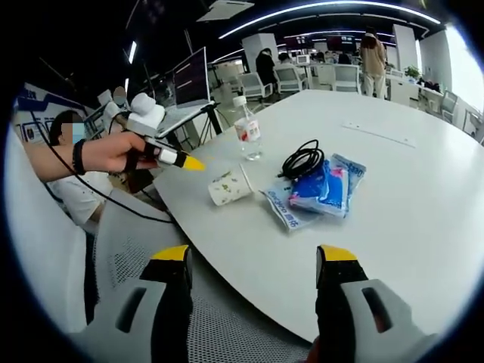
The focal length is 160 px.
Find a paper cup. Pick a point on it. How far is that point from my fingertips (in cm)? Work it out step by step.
Where the fingertips would meet: pixel (262, 241), depth ≈ 12.8 cm
Paper cup: pixel (231, 187), depth ≈ 30.3 cm
Ahead = object depth − fingertip depth = 30.3 − 12.8 = 17.5 cm
Right of the fingertips ≈ -4.6 cm
Down from the fingertips ≈ -3.5 cm
Total distance = √(ahead² + right² + down²) = √(17.5² + (-4.6)² + (-3.5)²) = 18.4 cm
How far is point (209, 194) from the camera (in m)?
0.376
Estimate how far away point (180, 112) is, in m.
0.638
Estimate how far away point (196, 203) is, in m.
0.361
